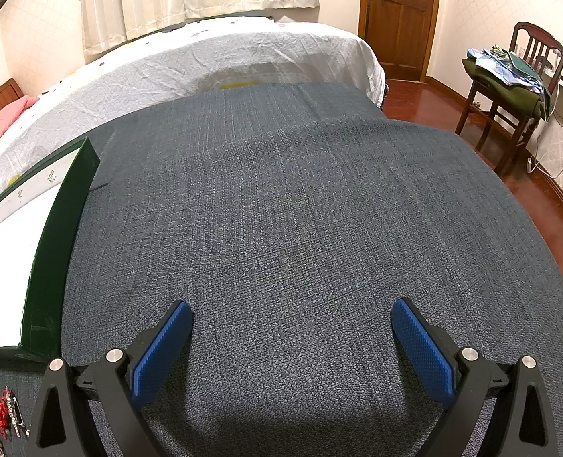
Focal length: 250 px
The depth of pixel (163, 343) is 7.9 centimetres.
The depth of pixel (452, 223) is 13.8 centimetres.
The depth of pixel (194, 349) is 10.1 centimetres.
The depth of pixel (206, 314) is 11.3 centimetres.
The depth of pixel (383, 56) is 157.8 centimetres.
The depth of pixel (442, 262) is 12.1 centimetres.
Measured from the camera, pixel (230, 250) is 13.5 centimetres away.
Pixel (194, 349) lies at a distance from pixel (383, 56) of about 230.2 centimetres.
